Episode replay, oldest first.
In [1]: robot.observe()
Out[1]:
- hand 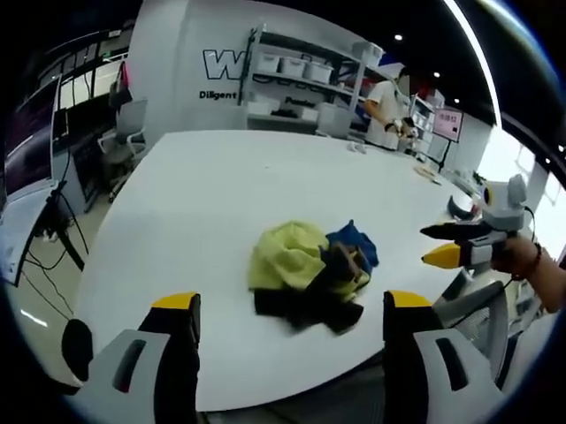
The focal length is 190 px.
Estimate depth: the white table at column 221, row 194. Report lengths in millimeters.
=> approximately 446 millimeters
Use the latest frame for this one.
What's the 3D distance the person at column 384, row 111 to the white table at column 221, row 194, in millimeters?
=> approximately 1593 millimeters
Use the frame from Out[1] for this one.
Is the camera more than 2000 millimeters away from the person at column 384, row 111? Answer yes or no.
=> no
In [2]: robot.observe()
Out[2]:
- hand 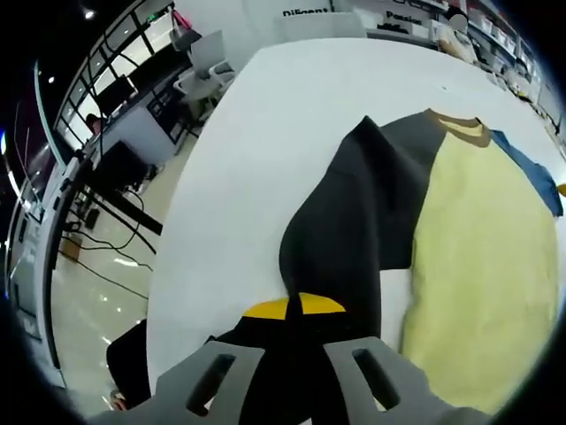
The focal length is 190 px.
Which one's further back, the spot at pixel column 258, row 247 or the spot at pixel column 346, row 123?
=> the spot at pixel column 346, row 123
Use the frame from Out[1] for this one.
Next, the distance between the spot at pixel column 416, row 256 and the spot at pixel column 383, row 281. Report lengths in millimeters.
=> approximately 163 millimeters
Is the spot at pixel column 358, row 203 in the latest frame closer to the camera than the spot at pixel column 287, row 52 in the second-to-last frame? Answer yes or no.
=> yes
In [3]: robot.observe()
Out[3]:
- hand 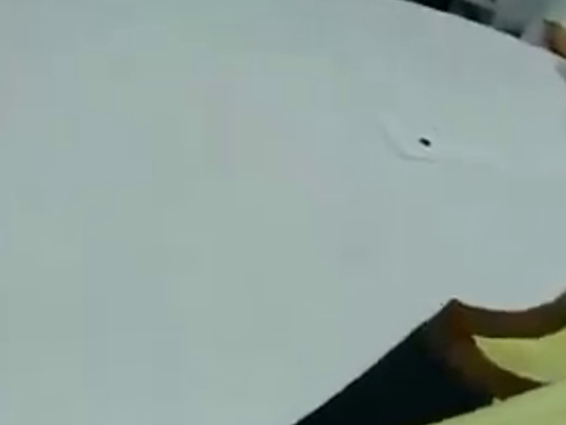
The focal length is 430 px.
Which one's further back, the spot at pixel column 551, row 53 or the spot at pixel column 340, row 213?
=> the spot at pixel column 551, row 53
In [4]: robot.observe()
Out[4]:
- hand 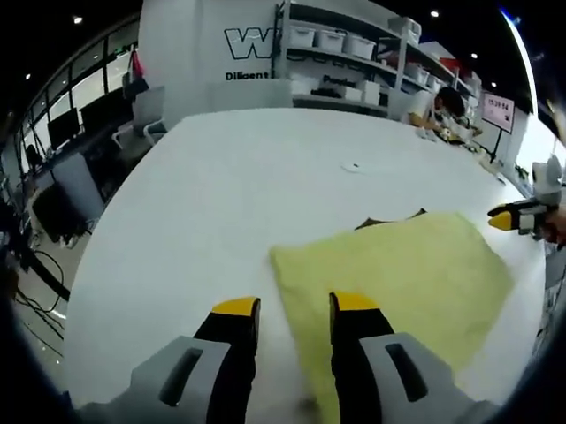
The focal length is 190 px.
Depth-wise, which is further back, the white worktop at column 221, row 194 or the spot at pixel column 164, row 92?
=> the spot at pixel column 164, row 92
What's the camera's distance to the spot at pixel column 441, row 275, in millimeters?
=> approximately 158 millimeters
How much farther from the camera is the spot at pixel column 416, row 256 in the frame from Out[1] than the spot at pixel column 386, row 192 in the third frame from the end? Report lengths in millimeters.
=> 252 millimeters
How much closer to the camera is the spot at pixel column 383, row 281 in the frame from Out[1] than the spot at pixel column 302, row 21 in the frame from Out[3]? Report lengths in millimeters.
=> 206 millimeters
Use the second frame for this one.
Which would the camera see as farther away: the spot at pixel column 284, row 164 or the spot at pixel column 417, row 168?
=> the spot at pixel column 284, row 164
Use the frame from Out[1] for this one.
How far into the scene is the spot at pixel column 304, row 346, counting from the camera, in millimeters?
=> approximately 200 millimeters
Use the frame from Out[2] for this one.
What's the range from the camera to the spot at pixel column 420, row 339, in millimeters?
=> approximately 81 millimeters
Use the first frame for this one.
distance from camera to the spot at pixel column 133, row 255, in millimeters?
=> approximately 247 millimeters
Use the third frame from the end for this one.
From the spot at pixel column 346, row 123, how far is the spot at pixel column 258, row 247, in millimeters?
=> approximately 174 millimeters
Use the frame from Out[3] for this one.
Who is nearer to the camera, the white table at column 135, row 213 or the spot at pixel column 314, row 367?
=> the spot at pixel column 314, row 367
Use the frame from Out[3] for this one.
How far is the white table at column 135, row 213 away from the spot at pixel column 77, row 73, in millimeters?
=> approximately 187 millimeters
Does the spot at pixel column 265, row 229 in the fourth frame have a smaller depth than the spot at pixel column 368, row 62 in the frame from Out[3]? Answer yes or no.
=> yes
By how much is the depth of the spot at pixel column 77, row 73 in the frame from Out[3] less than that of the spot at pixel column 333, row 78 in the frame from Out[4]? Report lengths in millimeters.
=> 1777 millimeters
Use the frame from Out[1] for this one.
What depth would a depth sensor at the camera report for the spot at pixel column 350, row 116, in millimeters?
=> approximately 2296 millimeters
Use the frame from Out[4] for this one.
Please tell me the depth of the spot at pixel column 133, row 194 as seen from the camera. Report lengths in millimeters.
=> approximately 249 millimeters
